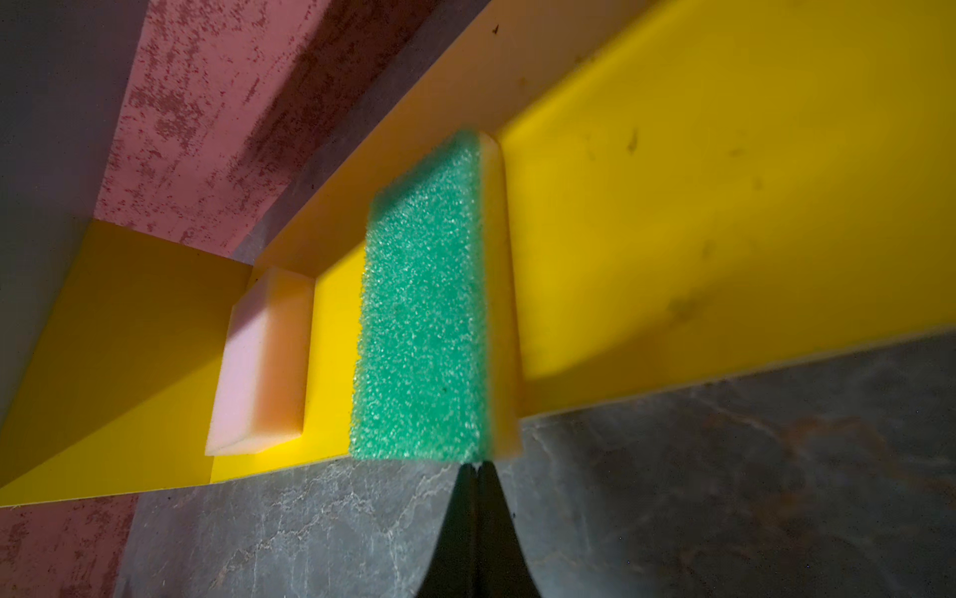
Suppose the small yellow foam block at [260, 391] gets nudged to the right in the picture; would it end up more centred?

yes

Suppose the small yellow foam block at [260, 391] is rotated so it points at the green sponge. Does it then point right or left in the camera's view?

right

